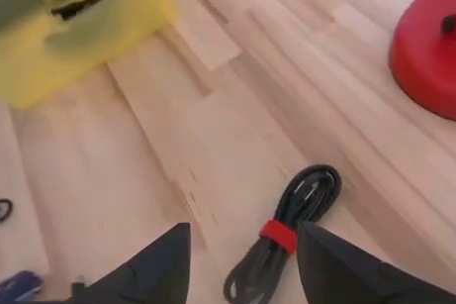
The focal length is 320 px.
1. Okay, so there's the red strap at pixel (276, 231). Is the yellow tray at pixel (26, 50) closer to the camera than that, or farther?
Farther.
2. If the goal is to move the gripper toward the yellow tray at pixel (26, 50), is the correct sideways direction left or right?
Left.
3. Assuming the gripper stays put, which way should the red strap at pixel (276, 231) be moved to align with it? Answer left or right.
Left.
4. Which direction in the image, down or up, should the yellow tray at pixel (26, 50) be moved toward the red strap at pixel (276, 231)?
Down.
